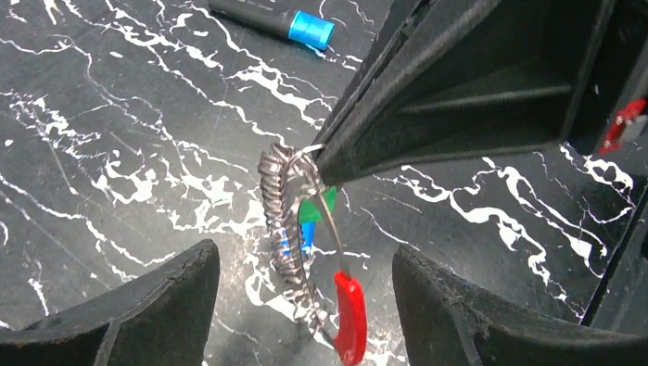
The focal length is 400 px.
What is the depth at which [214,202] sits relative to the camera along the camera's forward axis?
28.7 centimetres

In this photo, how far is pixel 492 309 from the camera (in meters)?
0.084

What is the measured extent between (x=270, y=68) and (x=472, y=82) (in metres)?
0.237

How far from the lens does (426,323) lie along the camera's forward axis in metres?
0.104

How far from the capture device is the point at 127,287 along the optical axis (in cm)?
9.5

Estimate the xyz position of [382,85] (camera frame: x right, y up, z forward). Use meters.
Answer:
(0.017, 0.028, 0.118)

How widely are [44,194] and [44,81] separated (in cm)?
9.2

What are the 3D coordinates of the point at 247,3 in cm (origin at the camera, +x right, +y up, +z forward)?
(-6.3, 14.8, 33.5)

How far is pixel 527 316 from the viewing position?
0.081 meters

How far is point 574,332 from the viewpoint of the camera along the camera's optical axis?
7.0cm

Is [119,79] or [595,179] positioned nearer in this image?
[119,79]

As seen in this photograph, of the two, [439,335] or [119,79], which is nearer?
[439,335]

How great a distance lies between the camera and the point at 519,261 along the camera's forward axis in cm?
30.8

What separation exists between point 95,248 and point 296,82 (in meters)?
0.195

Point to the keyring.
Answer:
(283, 236)

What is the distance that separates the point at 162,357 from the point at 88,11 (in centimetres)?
33.5

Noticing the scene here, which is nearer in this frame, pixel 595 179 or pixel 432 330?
pixel 432 330

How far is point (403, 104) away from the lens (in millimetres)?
121
